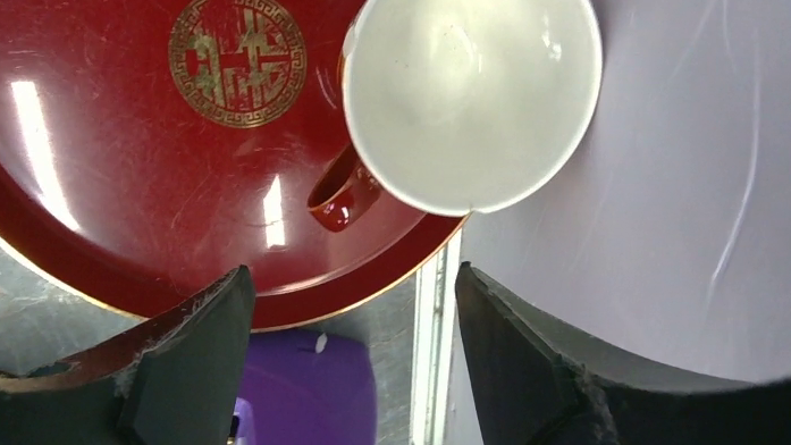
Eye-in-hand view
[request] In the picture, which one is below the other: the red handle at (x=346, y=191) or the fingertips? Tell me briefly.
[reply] The fingertips appear below the red handle at (x=346, y=191) in the picture.
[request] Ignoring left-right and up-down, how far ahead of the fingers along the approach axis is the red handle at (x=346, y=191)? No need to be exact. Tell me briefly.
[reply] Approximately 68mm.
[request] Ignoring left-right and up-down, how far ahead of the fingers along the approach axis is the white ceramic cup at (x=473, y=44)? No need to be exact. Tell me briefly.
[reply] Approximately 141mm.
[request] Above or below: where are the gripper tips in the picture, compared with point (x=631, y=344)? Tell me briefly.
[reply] In the picture, the gripper tips are above point (x=631, y=344).
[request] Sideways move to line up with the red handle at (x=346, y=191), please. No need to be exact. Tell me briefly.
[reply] About 4mm left, I think.
